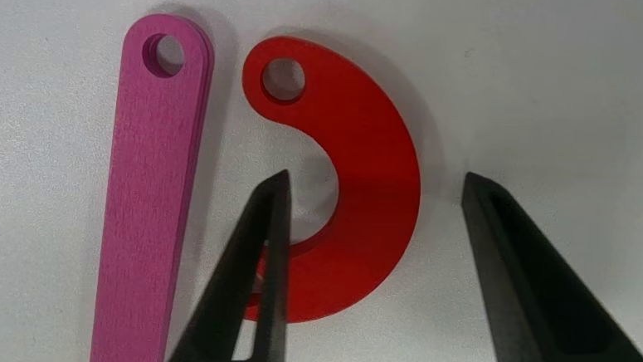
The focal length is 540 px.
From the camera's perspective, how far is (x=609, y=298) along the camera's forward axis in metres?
0.129

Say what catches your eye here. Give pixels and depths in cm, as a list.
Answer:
- red curve [353, 183]: 12.3 cm
- pink strip [146, 249]: 13.1 cm

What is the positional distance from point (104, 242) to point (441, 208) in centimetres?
8.3

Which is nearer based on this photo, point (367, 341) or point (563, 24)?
point (563, 24)

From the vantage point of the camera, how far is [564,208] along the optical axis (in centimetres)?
12.4

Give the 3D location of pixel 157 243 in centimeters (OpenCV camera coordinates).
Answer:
(-4.0, 1.5, 13.0)

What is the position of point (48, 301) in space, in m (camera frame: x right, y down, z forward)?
(-0.074, 0.033, 0.145)

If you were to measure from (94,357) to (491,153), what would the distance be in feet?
0.377

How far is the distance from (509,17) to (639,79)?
32mm

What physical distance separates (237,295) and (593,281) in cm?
8.9

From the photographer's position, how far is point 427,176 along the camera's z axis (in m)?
0.126

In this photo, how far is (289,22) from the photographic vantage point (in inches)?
4.73

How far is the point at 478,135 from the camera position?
0.122 metres

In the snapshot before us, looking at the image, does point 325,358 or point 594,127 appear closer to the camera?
point 594,127

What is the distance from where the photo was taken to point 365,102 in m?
0.118

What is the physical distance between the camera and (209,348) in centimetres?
8.1

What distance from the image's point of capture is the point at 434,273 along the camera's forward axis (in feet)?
0.433
